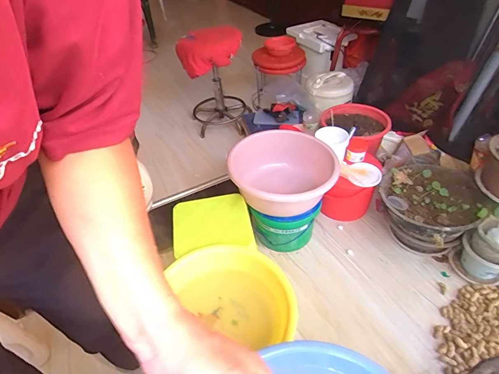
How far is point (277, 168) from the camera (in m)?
1.08
